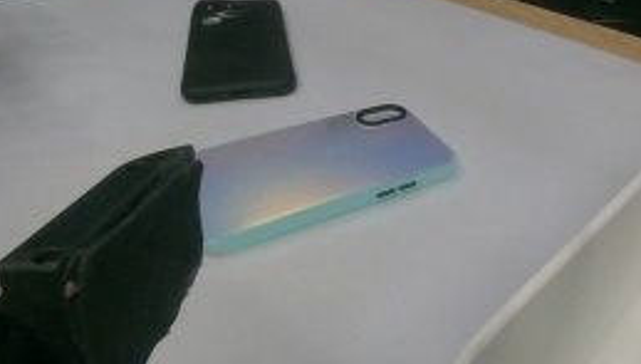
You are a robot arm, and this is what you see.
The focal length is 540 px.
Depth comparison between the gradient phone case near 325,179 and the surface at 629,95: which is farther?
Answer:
the surface at 629,95
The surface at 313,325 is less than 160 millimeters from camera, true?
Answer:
no
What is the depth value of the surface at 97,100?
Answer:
376 millimeters
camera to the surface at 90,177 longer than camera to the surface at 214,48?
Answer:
no
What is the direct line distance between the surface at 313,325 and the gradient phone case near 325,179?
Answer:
89 millimeters
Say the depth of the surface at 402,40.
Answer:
432 millimeters
